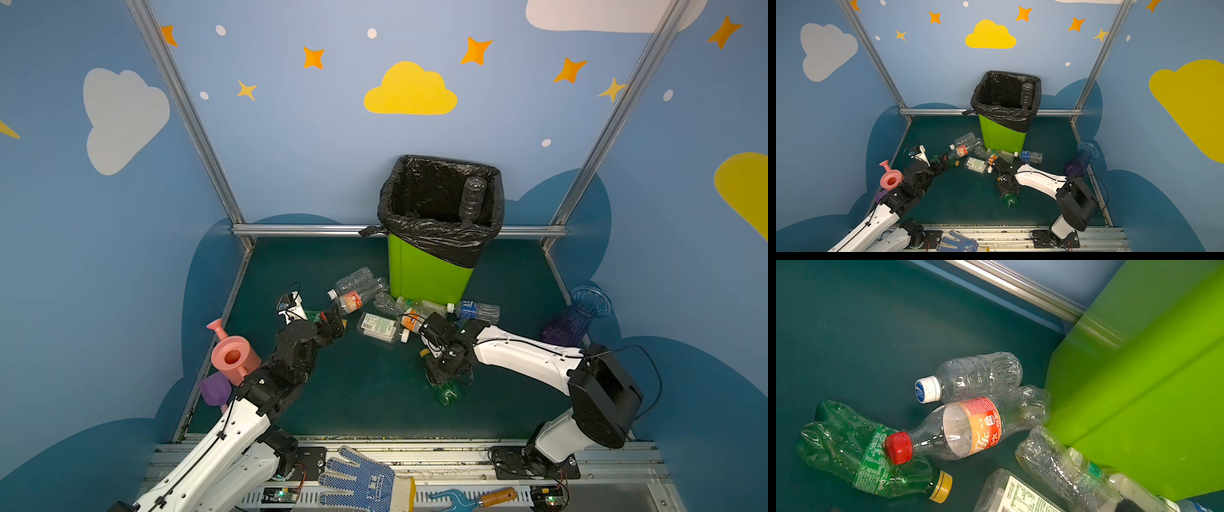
remaining stroke from the jaw tips to the crushed green bottle located at (862, 452) (centimetres)	12.4
the crushed green bottle located at (862, 452) horizontal side vs hand	left
